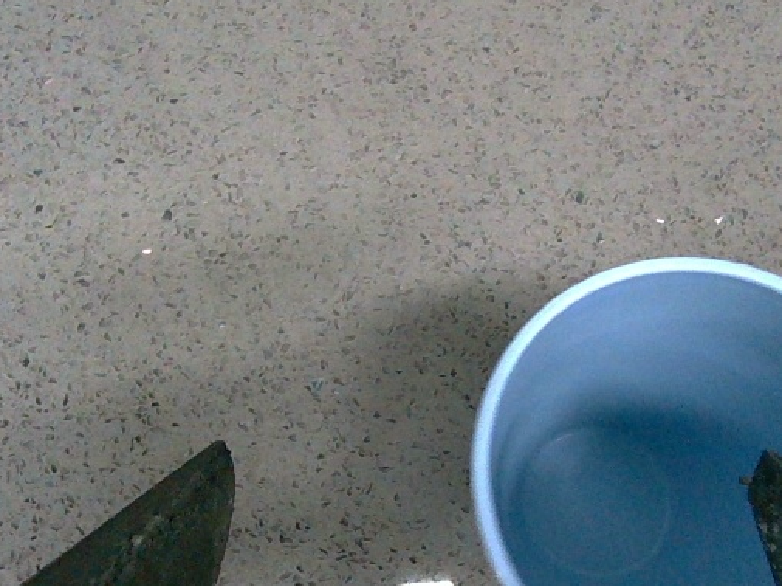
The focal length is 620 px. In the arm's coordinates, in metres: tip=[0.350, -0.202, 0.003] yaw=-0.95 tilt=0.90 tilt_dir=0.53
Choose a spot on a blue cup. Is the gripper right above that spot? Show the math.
Blue cup: at (640, 580)
Going straight down, the gripper lands at: (485, 486)
Gap right in the picture ≈ 0.066 m
Gap up in the picture ≈ -0.012 m
Picture right, in the arm's axes = (cos(yaw), sin(yaw)) = (cos(-0.95), sin(-0.95)) = (0.582, -0.813)
Picture up, in the arm's axes = (-sin(yaw), cos(yaw)) = (0.813, 0.582)
Move = gap right × picture right + gap up × picture up = 0.066 × (0.582, -0.813) + (-0.012) × (0.813, 0.582) = (0.029, -0.061) m
Target = tip + move = (0.350, -0.202) + (0.029, -0.061) = (0.379, -0.263) m
Distance to move = √(0.029² + (-0.061)²) = 0.068 m
Lined up (within 0.02 m)? 0.068 ≥ 0.02, so no
